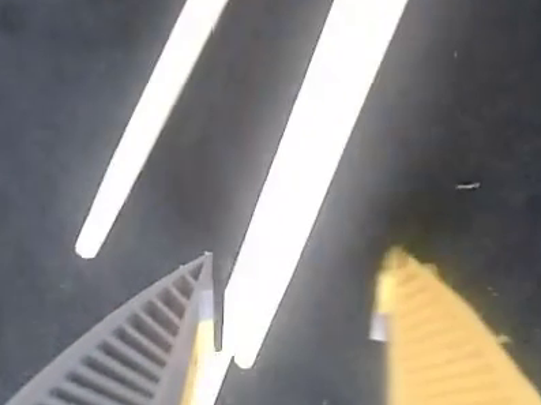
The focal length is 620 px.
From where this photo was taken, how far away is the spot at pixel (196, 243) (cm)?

Around 13.3 cm.

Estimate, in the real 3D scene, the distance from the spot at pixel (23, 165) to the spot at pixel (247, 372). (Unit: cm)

Estimated: 6.7 cm.

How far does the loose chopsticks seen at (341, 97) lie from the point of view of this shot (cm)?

Approximately 11.8 cm.

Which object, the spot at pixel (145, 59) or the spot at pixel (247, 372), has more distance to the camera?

The spot at pixel (247, 372) is more distant.

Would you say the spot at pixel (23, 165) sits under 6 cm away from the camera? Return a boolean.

False

